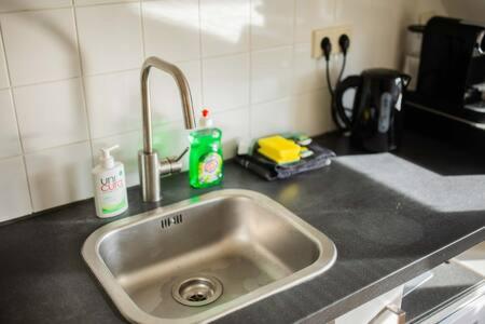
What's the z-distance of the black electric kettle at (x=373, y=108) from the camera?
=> Somewhere near 2.207 m.
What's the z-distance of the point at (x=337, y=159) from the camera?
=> Somewhere near 2.231 m.
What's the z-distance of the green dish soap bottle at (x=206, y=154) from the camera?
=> Somewhere near 2.048 m.
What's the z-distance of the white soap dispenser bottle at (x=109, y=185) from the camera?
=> Somewhere near 1.912 m.
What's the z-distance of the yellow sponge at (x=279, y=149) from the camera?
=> Somewhere near 2.134 m.
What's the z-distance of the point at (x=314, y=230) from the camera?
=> Somewhere near 1.888 m.
